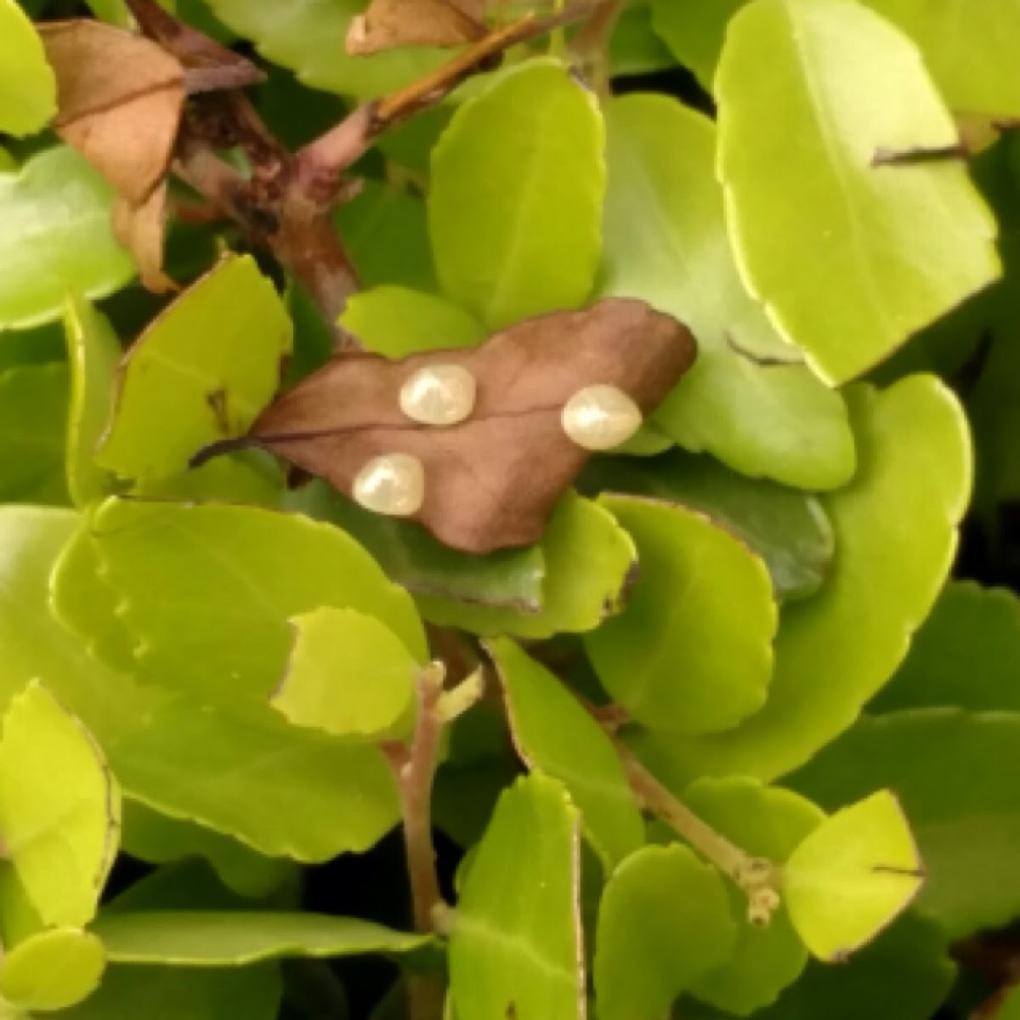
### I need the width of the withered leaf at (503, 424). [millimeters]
Roughly 8 mm.

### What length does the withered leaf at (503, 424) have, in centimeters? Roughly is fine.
Roughly 2 cm.

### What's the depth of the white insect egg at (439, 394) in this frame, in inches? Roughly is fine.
Roughly 4 in.

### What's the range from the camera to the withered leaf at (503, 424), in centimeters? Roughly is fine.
Roughly 9 cm.

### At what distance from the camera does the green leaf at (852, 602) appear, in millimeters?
Roughly 96 mm.

